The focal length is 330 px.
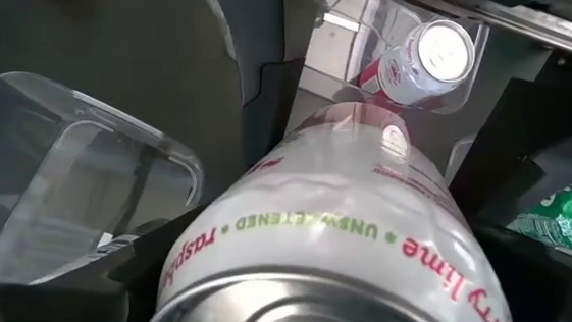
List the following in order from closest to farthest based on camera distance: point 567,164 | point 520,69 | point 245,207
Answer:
point 245,207 < point 567,164 < point 520,69

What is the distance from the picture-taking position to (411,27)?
1.340 feet

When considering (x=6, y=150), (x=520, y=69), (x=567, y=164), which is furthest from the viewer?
(x=520, y=69)

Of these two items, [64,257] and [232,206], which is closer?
[232,206]

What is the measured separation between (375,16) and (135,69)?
28.7cm

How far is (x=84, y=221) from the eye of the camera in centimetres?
33.8

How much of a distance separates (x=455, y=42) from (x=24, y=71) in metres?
0.415

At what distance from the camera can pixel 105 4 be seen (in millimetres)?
358

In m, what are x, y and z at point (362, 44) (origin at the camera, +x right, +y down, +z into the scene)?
(0.093, -0.141, 0.395)

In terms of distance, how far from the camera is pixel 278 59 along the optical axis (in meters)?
0.091

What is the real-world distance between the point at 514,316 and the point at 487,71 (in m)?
0.449

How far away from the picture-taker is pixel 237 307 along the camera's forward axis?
6.1 centimetres

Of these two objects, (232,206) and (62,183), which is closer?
(232,206)

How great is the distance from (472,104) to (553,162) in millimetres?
371

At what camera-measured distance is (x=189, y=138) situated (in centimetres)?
36.1

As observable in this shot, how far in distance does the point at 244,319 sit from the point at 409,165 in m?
0.052

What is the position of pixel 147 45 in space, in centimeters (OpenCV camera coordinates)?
(-15.0, -12.6, 36.2)

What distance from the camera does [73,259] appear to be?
0.334 m

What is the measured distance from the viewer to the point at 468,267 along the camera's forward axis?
0.059m

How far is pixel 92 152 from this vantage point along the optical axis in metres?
0.344

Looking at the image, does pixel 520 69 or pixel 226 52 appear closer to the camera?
pixel 226 52

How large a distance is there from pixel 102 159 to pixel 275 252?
0.344 metres

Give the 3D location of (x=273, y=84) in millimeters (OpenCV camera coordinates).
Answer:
(-3, -22, 96)
